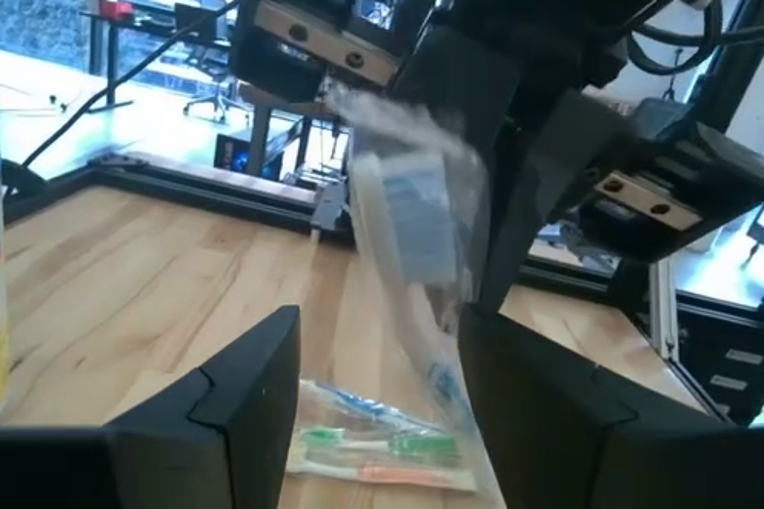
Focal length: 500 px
Aligning with the toothbrush near <448, 479>. Lateral correction? Vertical correction? A rough figure will do. Spell it out.
right: two inches, then down: eight inches
Tell me the distance from the viewpoint to the toothbrush near <448, 479>. A rough figure will do. Spell it out.
thirteen inches
